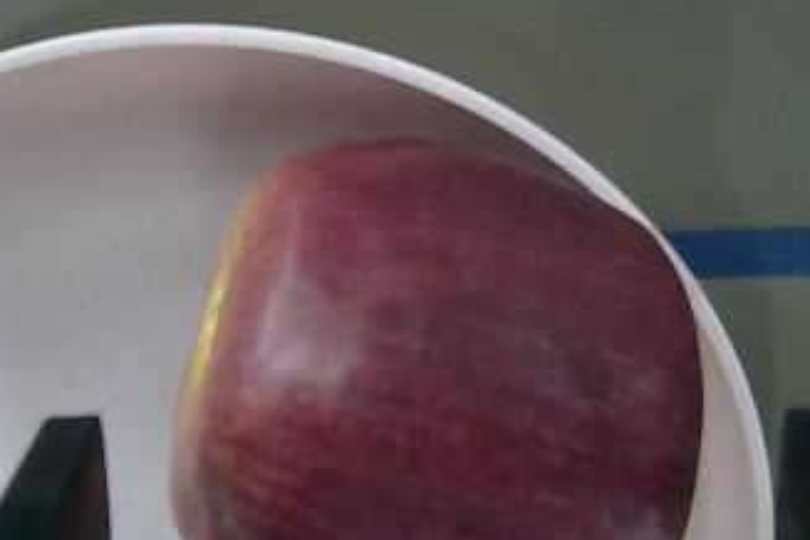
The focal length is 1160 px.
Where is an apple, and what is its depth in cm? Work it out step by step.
Location: (439, 432)
Opposite edges: (196, 347), (694, 471)
Size in pixels = sqrt((694 - 196)**2 + (471 - 347)**2) = 513 px
Real size ~ 6.8 cm
Distance from the camera = focal length * real size / size in pixels = 1160 * 6.8 / 513 = 15.4 cm
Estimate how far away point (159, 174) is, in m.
0.203
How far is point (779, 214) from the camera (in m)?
0.214
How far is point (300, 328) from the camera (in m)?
0.146
